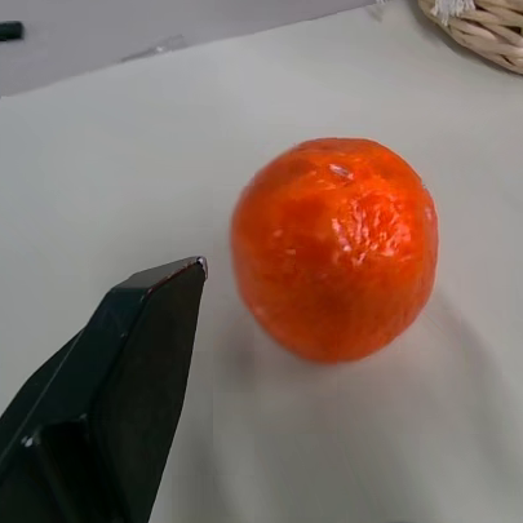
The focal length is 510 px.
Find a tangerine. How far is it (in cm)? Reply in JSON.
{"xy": [335, 249], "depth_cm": 13.7}
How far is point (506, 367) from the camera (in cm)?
17.9
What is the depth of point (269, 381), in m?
0.17
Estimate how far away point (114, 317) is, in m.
0.07
